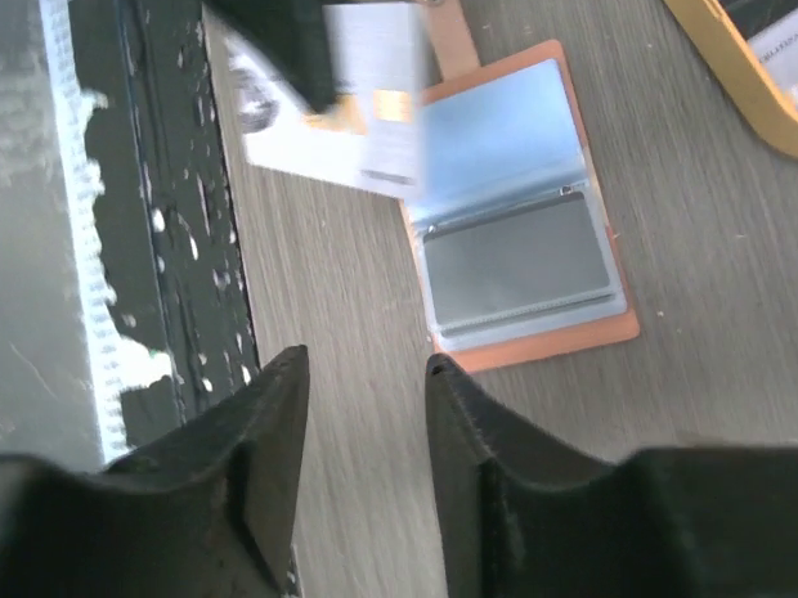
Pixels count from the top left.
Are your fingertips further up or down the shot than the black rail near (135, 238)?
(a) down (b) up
a
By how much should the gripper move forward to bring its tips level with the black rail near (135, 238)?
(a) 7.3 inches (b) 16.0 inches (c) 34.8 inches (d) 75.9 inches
a
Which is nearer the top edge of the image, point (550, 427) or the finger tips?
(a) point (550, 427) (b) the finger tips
b
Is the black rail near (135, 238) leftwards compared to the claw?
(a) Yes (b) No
a
